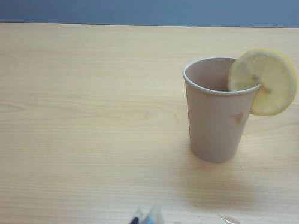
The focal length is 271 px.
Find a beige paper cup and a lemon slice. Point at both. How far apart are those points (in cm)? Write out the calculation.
Beige paper cup: at (217, 116), depth ≈ 24.8 cm
Lemon slice: at (265, 81), depth ≈ 23.6 cm
Difference in the image plane ≈ 5.0 cm
Depth difference = 24.8 - 23.6 = 1.2 cm
Distance = √(difference in the image plane² + depth difference²) = √(5.0² + 1.2²) = 5.1 cm
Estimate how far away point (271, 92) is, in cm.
23.8
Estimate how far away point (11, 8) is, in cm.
67.0
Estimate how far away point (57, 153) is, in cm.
30.4
